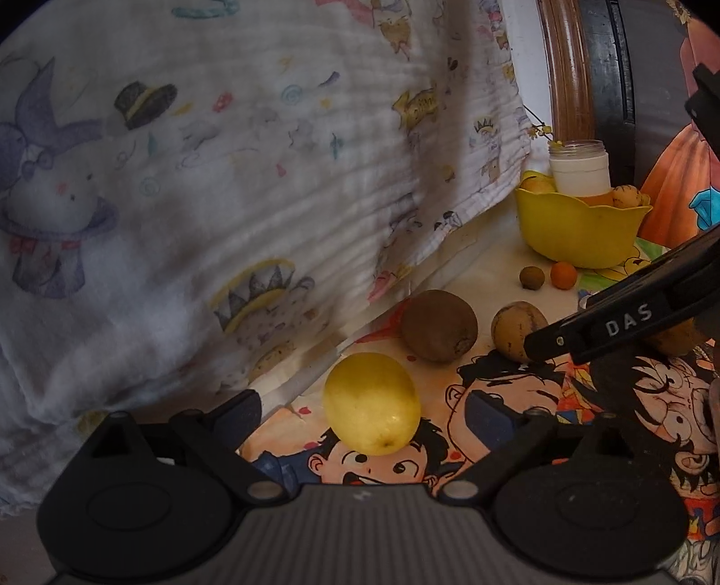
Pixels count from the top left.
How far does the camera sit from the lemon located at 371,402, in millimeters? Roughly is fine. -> The lemon located at 371,402 is at a depth of 168 mm.
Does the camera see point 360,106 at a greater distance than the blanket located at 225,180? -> Yes
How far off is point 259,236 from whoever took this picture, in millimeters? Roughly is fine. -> Point 259,236 lies at roughly 105 mm from the camera.
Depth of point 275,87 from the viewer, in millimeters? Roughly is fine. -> Point 275,87 appears at a camera distance of 91 mm.
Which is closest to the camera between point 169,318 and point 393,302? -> For point 169,318 versus point 393,302, closer to the camera is point 169,318.
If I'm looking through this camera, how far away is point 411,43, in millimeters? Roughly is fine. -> From where the picture was taken, point 411,43 is about 134 mm away.
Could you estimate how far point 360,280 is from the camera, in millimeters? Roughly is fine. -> The estimated depth of point 360,280 from the camera is 177 mm.
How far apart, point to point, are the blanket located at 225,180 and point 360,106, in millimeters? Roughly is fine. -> The blanket located at 225,180 and point 360,106 are 69 mm apart.
